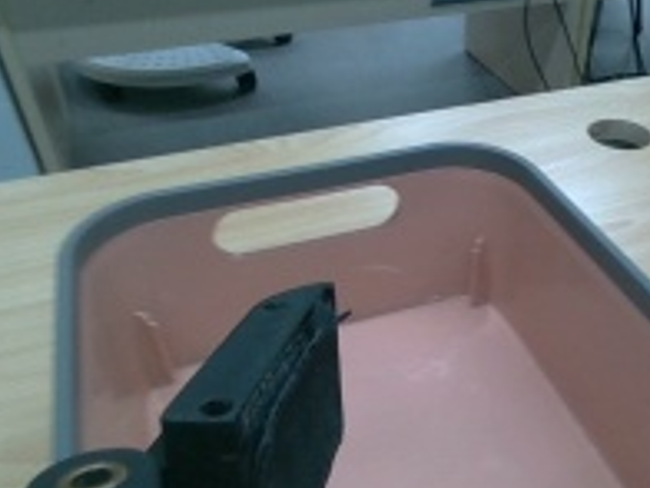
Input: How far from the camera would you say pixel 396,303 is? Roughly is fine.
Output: Approx. 0.4 metres
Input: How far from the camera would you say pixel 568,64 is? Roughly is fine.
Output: Approx. 1.7 metres
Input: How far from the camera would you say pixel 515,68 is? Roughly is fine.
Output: Approx. 1.9 metres
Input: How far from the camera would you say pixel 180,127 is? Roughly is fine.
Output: Approx. 1.8 metres
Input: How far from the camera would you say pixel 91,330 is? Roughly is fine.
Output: Approx. 0.3 metres
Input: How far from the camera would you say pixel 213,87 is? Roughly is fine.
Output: Approx. 2.0 metres
